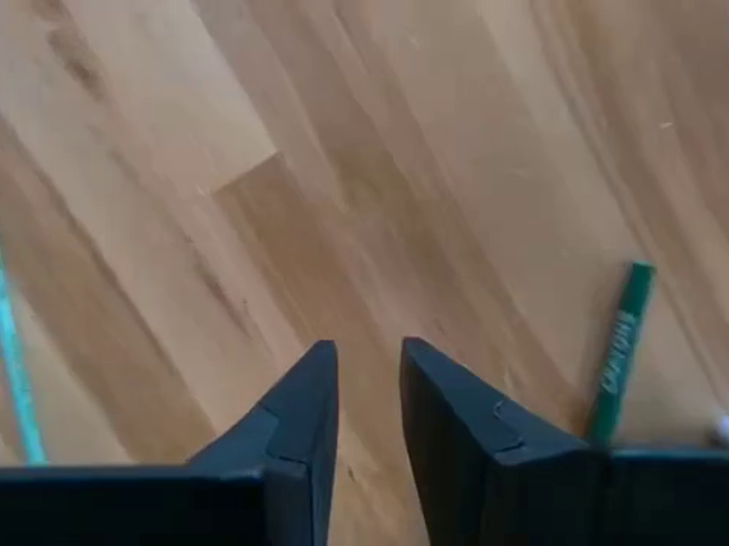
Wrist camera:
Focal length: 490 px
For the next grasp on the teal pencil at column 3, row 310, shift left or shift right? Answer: left
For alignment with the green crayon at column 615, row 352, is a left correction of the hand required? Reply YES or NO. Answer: NO
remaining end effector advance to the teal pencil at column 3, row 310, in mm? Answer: 102 mm
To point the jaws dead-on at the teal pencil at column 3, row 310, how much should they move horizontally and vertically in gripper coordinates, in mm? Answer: 152 mm to the left and 36 mm down
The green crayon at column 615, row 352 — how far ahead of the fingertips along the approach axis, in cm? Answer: 7.2 cm
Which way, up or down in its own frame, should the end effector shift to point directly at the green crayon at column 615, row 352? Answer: down
